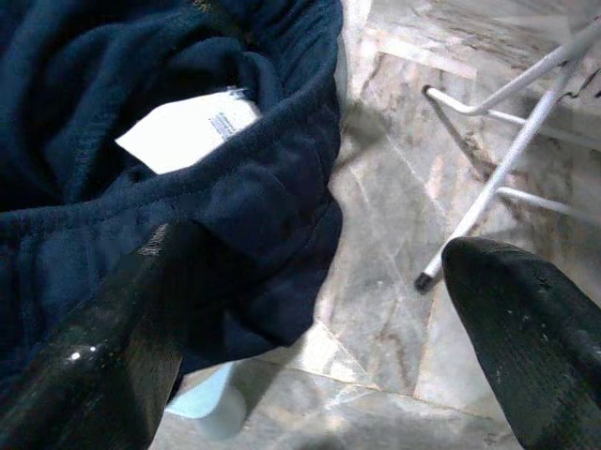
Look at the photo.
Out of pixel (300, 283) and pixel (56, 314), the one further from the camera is pixel (300, 283).
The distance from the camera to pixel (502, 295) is 7.3 cm.
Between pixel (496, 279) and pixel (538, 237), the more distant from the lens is pixel (538, 237).
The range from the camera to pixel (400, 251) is 77.5 cm.
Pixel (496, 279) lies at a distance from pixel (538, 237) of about 91.6 cm.
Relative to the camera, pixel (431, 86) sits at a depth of 97.0 cm.
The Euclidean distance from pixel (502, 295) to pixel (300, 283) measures 6.7 cm.
